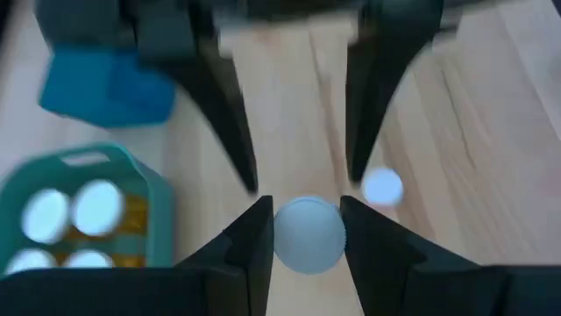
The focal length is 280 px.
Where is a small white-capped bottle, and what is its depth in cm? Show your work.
Position in the image: (380, 186)
Edges: (379, 206), (386, 167)
Apparent span = sqrt((386 - 379)**2 + (206 - 167)**2) = 40 px
Actual span ~ 2.8 cm
Distance = focal length * actual span / apparent span = 280 * 2.8 / 40 = 19.6 cm
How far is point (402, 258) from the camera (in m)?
0.062
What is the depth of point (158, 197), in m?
0.259
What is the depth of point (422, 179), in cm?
25.0
